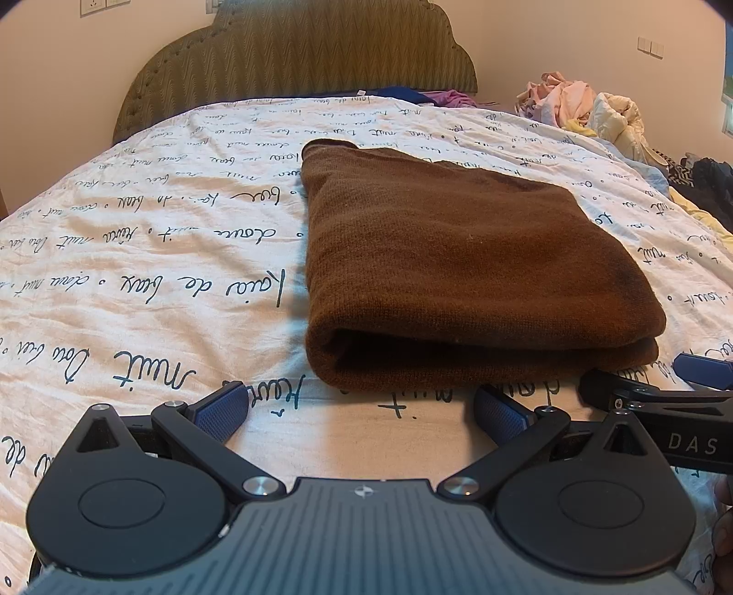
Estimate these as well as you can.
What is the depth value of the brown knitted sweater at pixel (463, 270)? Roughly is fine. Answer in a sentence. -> The z-distance from the camera to the brown knitted sweater at pixel (463, 270) is 15 centimeters.
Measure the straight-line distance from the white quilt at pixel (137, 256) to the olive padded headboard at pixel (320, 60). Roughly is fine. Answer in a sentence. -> The actual distance between the white quilt at pixel (137, 256) and the olive padded headboard at pixel (320, 60) is close to 127 centimeters.
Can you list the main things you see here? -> Bed, headboard, folded knitwear, pile of fabrics, wall switches, gripper
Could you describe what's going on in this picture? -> A folded piece of brown knitwear lies on a bed covered with a white sheet printed with handwriting. Behind it are a padded headboard and a heap of clothes and fabrics to the right. A dark gripper reaches in from the bottom of the view.
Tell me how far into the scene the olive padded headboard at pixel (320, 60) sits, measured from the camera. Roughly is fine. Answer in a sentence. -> Along the camera's viewing axis, the olive padded headboard at pixel (320, 60) is 107 centimeters out.
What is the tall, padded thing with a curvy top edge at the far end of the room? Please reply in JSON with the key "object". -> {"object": "headboard"}
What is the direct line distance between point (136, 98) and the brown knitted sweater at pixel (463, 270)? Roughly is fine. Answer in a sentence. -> The distance of point (136, 98) from the brown knitted sweater at pixel (463, 270) is about 109 centimeters.
